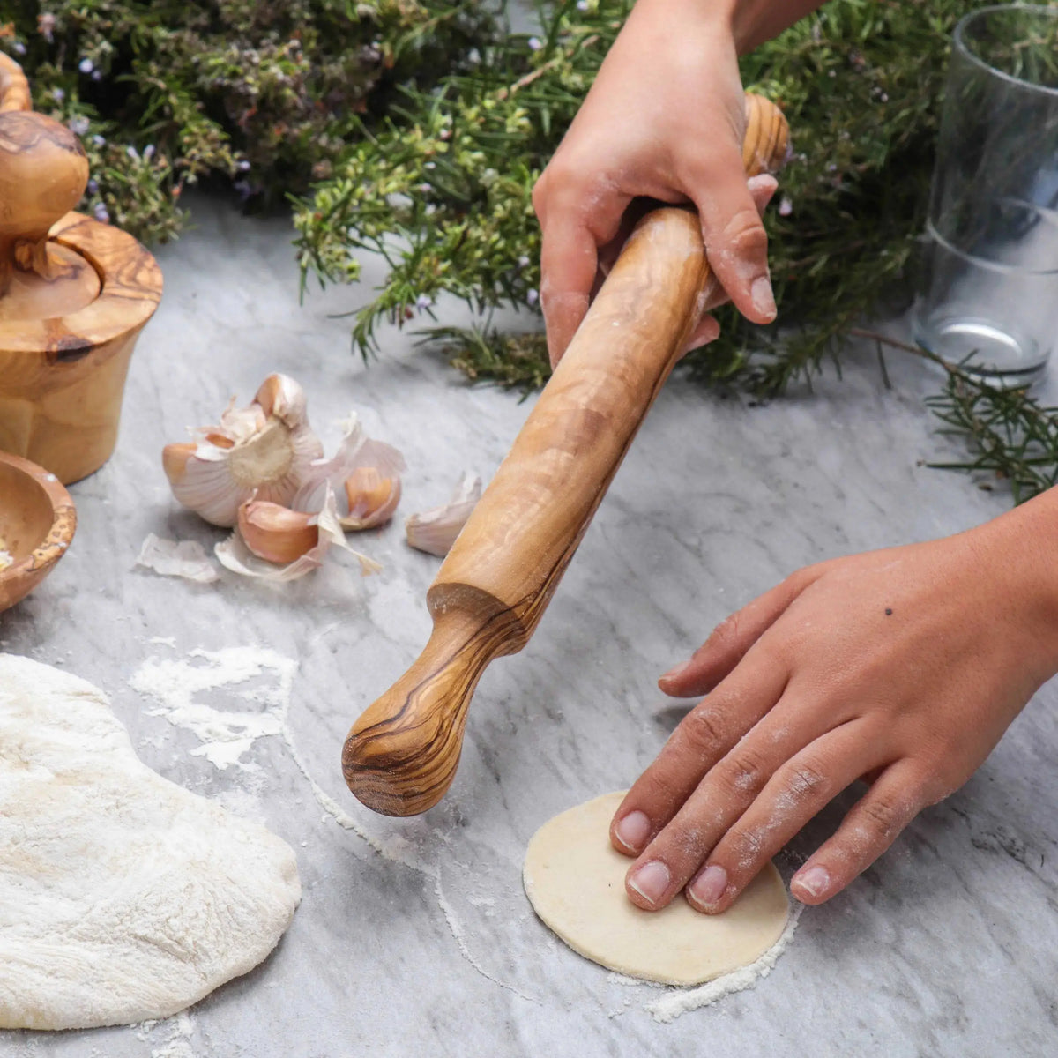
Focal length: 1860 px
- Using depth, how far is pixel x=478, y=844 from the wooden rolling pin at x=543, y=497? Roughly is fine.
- About 144 millimeters
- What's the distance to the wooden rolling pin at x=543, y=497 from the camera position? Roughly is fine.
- About 713 millimeters
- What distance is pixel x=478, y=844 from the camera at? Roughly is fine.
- About 744 millimeters
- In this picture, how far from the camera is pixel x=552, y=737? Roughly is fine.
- About 796 millimeters
